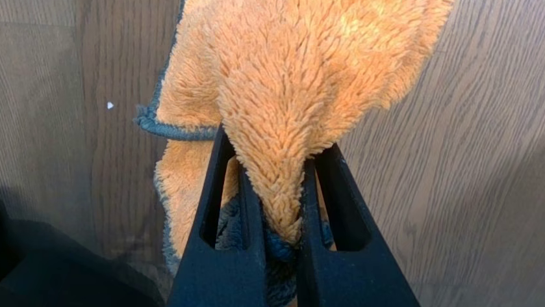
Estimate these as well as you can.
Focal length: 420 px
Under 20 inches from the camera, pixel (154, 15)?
yes
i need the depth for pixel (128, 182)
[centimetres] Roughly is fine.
Around 49 centimetres.
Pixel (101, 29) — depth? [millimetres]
It's 401 millimetres away.
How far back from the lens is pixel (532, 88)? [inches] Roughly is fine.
I'd say 18 inches.
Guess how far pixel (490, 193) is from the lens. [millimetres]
The depth is 528 millimetres.
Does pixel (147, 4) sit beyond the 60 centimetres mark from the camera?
no
